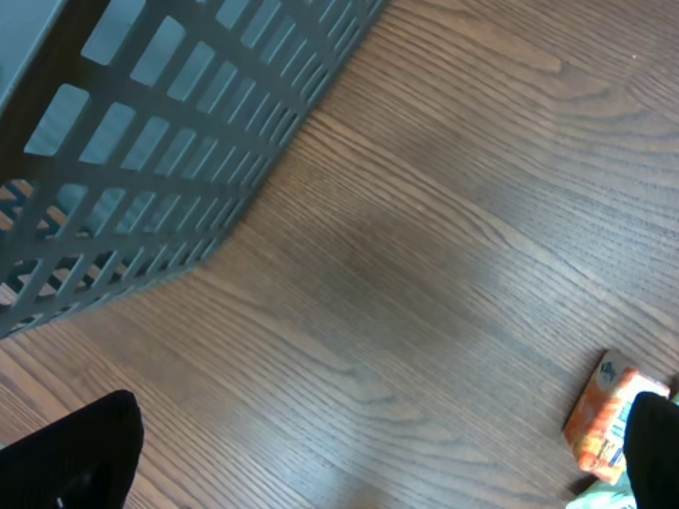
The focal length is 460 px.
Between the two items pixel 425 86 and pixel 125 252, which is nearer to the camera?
pixel 125 252

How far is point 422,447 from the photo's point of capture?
0.366 meters

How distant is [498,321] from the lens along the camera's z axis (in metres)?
0.346

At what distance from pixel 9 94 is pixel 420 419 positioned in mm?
330

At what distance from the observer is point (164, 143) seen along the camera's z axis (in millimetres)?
225

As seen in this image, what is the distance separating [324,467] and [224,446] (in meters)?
0.092

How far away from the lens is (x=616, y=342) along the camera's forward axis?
1.065ft

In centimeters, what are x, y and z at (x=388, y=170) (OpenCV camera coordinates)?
(3.9, -6.7, 36.4)

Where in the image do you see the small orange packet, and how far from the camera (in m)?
[613, 412], 0.280 m

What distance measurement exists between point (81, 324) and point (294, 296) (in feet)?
0.692

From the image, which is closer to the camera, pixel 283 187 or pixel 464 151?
pixel 464 151

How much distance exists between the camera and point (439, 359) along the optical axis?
1.178 feet

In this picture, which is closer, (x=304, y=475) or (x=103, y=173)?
(x=103, y=173)

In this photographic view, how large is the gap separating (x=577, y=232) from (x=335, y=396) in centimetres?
23.1

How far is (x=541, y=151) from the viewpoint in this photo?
0.334 m

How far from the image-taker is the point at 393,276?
0.366m

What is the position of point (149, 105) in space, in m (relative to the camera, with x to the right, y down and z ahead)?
(-0.077, -0.061, 0.194)

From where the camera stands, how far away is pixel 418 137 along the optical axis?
35.7cm
